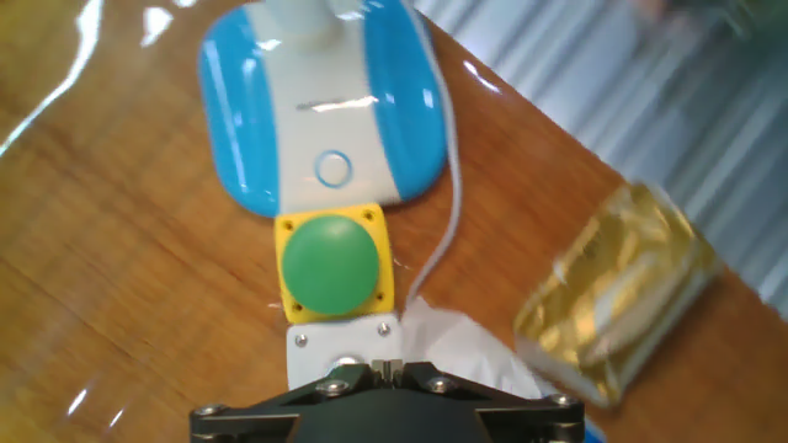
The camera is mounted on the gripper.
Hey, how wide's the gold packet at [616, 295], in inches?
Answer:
3.7
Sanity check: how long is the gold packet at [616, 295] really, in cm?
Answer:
14.9
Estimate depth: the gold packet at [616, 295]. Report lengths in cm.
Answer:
37.9
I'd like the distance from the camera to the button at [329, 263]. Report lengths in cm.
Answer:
34.0
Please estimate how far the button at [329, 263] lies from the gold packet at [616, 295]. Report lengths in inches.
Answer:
7.7
